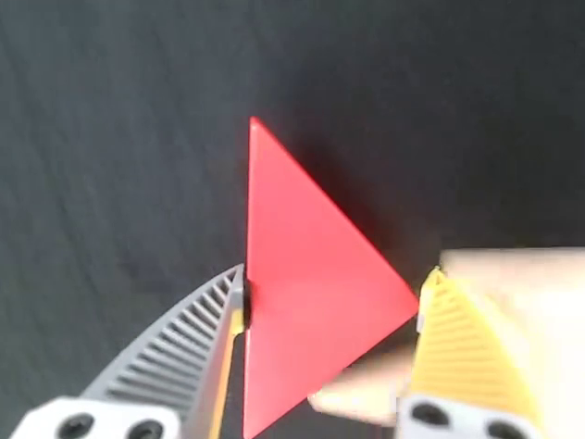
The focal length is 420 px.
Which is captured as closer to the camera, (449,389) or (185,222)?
(449,389)

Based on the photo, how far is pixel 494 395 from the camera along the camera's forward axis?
82mm

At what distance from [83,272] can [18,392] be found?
0.212 feet

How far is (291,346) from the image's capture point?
0.132 m

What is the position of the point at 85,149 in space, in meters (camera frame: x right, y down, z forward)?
(-0.066, -0.022, 0.133)

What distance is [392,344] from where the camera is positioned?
6.13 inches

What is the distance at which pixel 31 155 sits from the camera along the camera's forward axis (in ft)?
0.436

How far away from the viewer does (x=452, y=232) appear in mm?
148

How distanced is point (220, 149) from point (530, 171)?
10.0 centimetres

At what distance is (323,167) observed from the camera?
0.448 ft

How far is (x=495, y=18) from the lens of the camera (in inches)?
4.64

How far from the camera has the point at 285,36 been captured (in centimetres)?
11.9

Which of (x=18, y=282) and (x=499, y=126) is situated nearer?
(x=499, y=126)

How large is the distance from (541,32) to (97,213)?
14.8 centimetres

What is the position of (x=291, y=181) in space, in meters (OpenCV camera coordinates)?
(0.000, -0.010, 0.114)

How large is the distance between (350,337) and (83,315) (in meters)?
0.101

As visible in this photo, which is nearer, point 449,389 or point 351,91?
point 449,389

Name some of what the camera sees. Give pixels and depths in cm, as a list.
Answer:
- red triangle (306, 284): 12.4 cm
